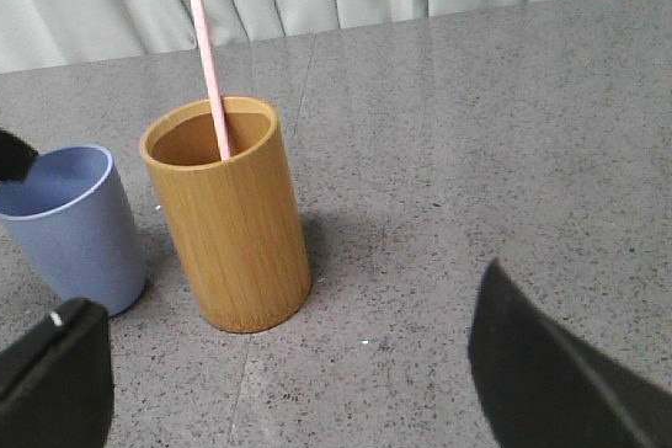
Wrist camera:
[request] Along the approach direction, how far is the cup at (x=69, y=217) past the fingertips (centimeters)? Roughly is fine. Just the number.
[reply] 23
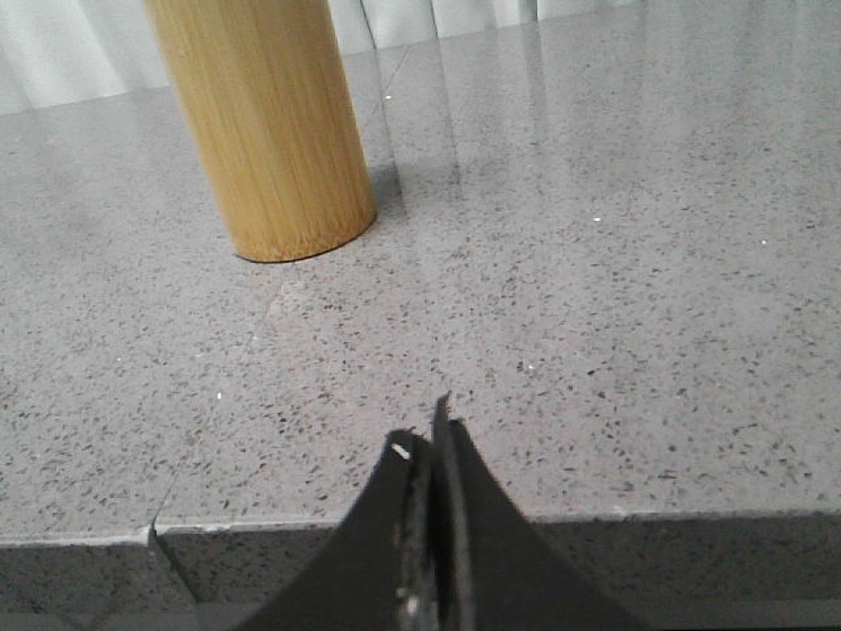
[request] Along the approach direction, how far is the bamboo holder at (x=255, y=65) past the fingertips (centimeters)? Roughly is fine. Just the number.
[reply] 19
